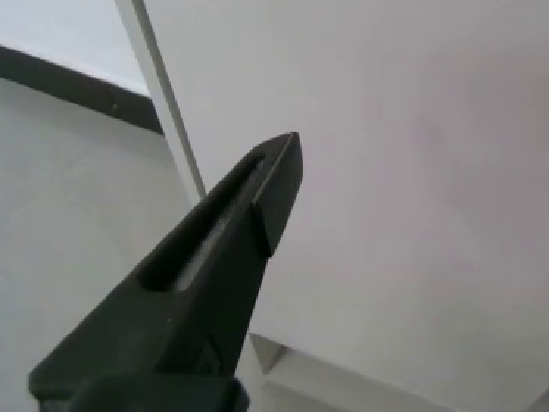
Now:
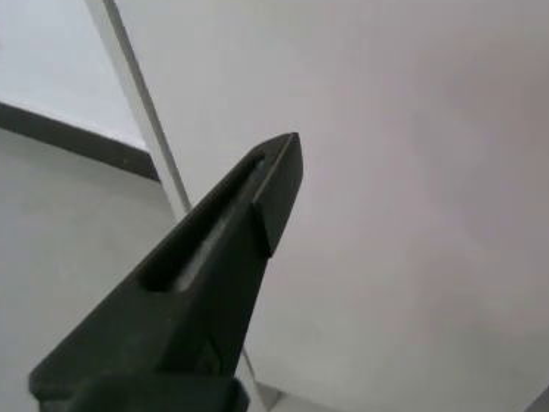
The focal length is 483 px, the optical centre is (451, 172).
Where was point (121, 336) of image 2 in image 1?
on the gripper
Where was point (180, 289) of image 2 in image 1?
on the gripper
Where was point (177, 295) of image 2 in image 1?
on the gripper
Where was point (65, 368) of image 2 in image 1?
on the gripper
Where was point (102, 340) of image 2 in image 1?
on the gripper
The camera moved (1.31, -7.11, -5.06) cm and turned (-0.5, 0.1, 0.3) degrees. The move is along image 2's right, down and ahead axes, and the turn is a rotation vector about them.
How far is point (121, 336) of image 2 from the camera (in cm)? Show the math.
Match in image 1: it moves with the camera, so can't triangulate
Depth ≈ 6.5 cm
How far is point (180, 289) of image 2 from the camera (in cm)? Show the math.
Match in image 1: it moves with the camera, so can't triangulate
Depth ≈ 7.6 cm
